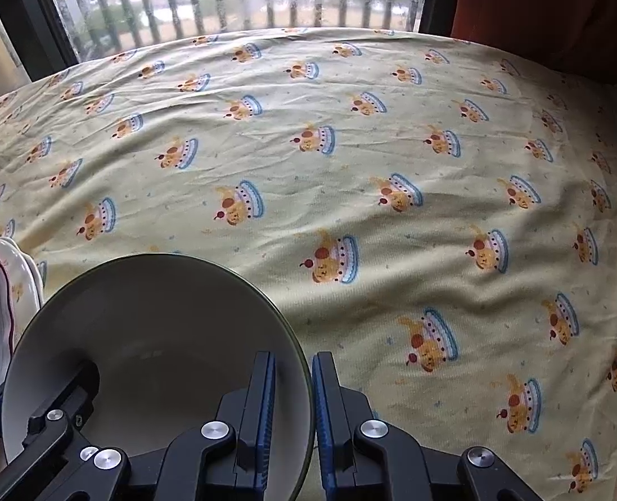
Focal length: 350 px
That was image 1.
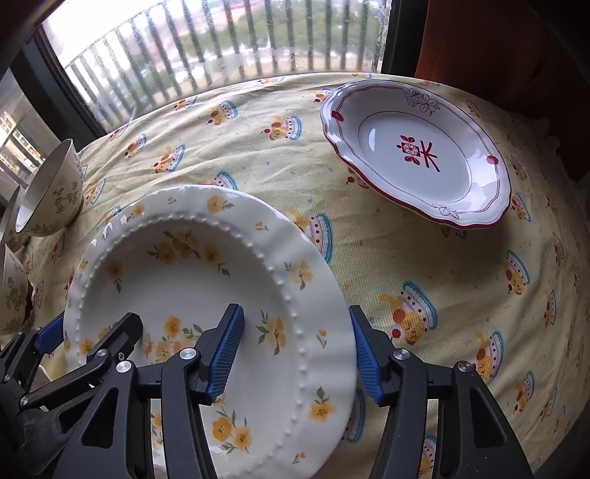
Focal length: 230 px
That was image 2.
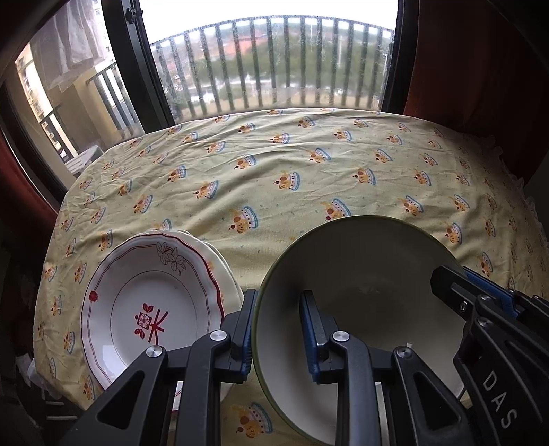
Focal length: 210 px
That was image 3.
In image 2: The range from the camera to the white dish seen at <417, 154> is 0.163 m.
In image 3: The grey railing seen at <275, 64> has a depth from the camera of 0.493 m.
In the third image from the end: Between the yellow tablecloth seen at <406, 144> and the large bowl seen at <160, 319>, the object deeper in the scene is the yellow tablecloth.
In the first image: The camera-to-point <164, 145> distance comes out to 0.278 m.
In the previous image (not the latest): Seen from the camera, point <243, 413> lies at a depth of 0.102 m.
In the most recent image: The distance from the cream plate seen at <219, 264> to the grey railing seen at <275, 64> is 0.589 m.
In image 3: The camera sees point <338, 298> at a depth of 0.124 m.
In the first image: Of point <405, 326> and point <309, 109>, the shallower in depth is point <405, 326>.
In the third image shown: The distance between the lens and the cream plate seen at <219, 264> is 0.185 m.
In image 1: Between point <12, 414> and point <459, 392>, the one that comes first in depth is point <12, 414>.
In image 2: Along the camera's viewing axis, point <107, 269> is 0.123 m out.
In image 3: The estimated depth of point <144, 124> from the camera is 0.535 m.
